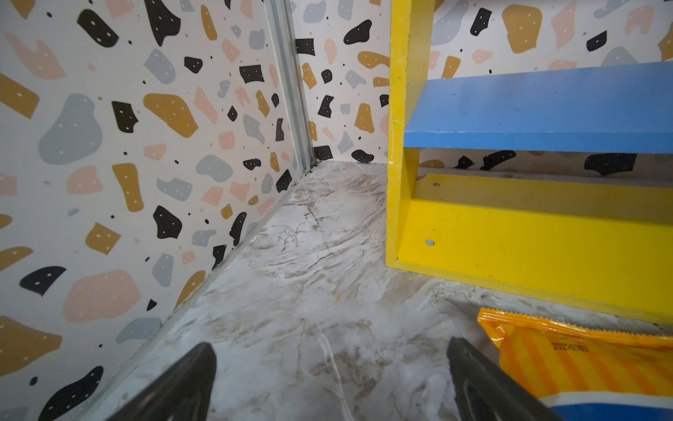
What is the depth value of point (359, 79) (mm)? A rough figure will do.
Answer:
about 432 millimeters
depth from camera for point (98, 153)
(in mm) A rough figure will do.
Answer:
about 232 millimeters
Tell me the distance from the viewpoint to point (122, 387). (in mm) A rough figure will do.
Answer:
about 203 millimeters
